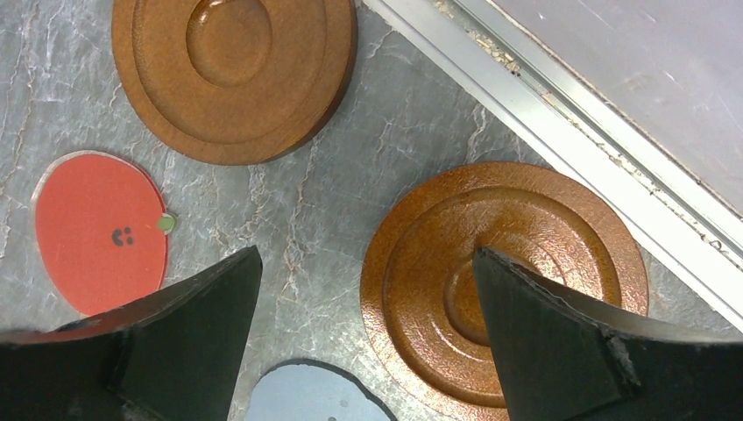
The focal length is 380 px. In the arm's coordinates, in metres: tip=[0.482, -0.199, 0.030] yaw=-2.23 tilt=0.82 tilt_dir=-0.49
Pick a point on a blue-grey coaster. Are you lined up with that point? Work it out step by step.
Blue-grey coaster: at (307, 396)
Where the gripper would land, going straight down: (369, 249)
Error right in the image ≈ -0.031 m
Error up in the image ≈ -0.074 m
Image right, in the arm's axes = (cos(yaw), sin(yaw)) = (cos(-2.23), sin(-2.23)) = (-0.612, -0.790)
Image up, in the arm's axes = (-sin(yaw), cos(yaw)) = (0.790, -0.612)
Move = error right × image right + error up × image up = -0.031 × (-0.612, -0.790) + (-0.074) × (0.790, -0.612) = (-0.039, 0.070) m
New position = tip + move = (0.482, -0.199) + (-0.039, 0.070) = (0.443, -0.129) m
Length of the move = √((-0.039)² + 0.070²) = 0.080 m
Lined up (within 0.02 m)? 0.080 ≥ 0.02, so no
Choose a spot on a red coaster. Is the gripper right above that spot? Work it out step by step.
Red coaster: at (96, 231)
Where the gripper would land, going straight down: (369, 249)
Error right in the image ≈ -0.143 m
Error up in the image ≈ 0.003 m
Image right, in the arm's axes = (cos(yaw), sin(yaw)) = (cos(-2.23), sin(-2.23)) = (-0.612, -0.790)
Image up, in the arm's axes = (-sin(yaw), cos(yaw)) = (0.790, -0.612)
Move = error right × image right + error up × image up = -0.143 × (-0.612, -0.790) + 0.003 × (0.790, -0.612) = (0.090, 0.111) m
New position = tip + move = (0.482, -0.199) + (0.090, 0.111) = (0.572, -0.088) m
Length of the move = √(0.090² + 0.111²) = 0.143 m
Lined up (within 0.02 m)? 0.143 ≥ 0.02, so no
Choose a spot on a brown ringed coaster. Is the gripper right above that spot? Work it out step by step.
Brown ringed coaster: at (439, 264)
Where the gripper would land, going straight down: (369, 249)
Error right in the image ≈ 0.029 m
Error up in the image ≈ -0.004 m
Image right, in the arm's axes = (cos(yaw), sin(yaw)) = (cos(-2.23), sin(-2.23)) = (-0.612, -0.790)
Image up, in the arm's axes = (-sin(yaw), cos(yaw)) = (0.790, -0.612)
Move = error right × image right + error up × image up = 0.029 × (-0.612, -0.790) + (-0.004) × (0.790, -0.612) = (-0.021, -0.020) m
New position = tip + move = (0.482, -0.199) + (-0.021, -0.020) = (0.461, -0.219) m
Length of the move = √((-0.021)² + (-0.020)²) = 0.029 m
Lined up (within 0.02 m)? 0.029 ≥ 0.02, so no
